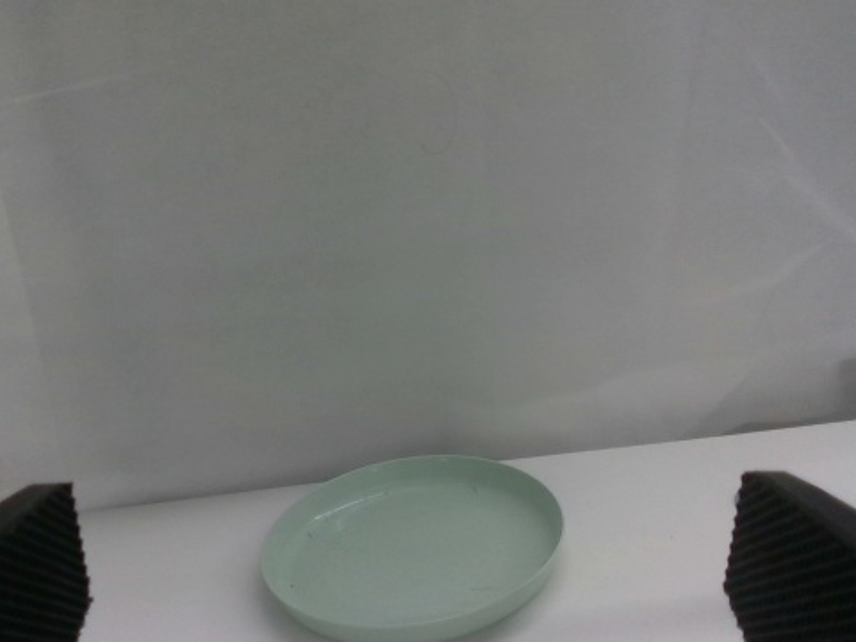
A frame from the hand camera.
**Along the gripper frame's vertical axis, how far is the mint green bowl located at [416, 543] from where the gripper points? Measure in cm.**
down 23.6 centimeters

